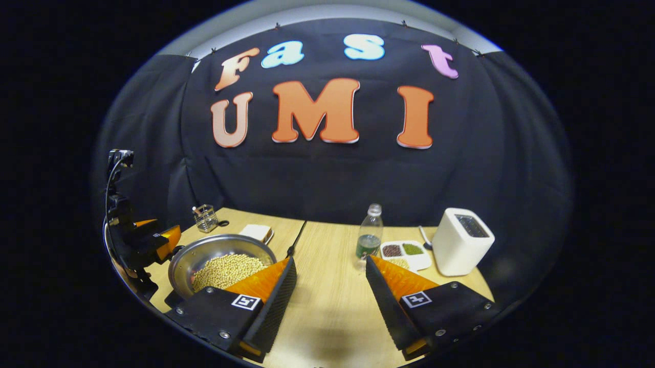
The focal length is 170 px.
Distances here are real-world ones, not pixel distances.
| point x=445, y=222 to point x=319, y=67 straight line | 29.5 in |
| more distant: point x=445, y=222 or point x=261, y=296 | Point x=445, y=222 |
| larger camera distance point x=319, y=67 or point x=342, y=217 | Point x=342, y=217 |
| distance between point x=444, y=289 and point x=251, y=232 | 20.5 in |
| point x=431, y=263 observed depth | 14.7 in |
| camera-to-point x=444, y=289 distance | 2.2 in |
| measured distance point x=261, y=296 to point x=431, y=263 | 19.7 in |
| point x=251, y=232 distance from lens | 18.2 in |
